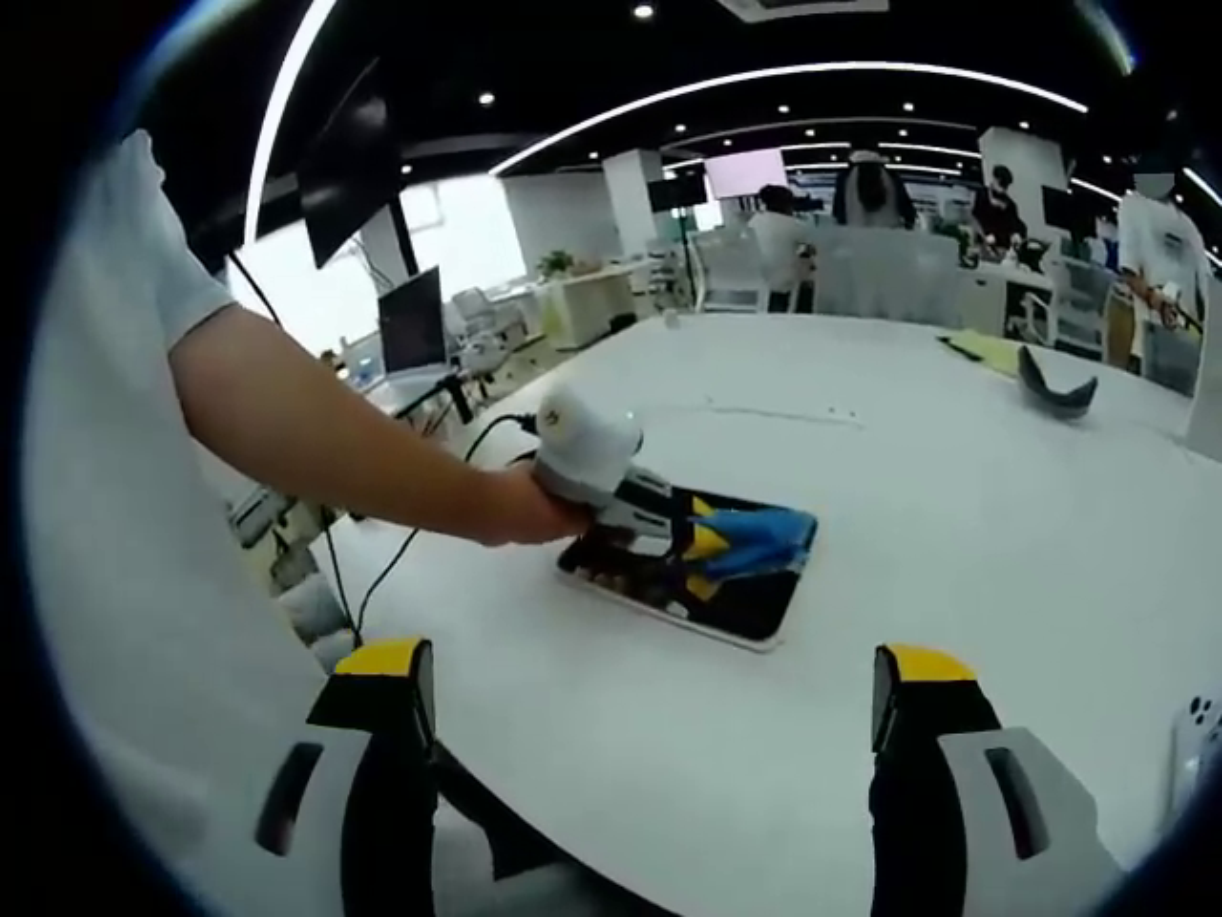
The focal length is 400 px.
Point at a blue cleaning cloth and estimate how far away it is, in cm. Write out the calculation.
Position in the image: (770, 539)
Endpoints: (750, 511), (752, 574)
Apparent size = sqrt((752 - 750)^2 + (574 - 511)^2) = 63 px
Real size ≈ 5.6 cm
Distance from the camera = focal length * real size / apparent size = 400 * 5.6 / 63 = 35.6 cm
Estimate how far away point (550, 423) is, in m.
0.263
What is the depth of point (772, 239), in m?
1.923
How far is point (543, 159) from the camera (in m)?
4.586
